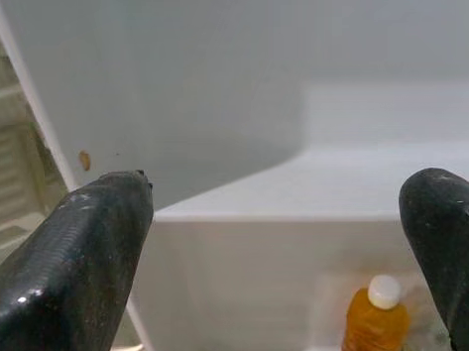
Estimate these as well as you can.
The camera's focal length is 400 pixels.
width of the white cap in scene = 3.1 centimeters
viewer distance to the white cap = 39.1 centimeters
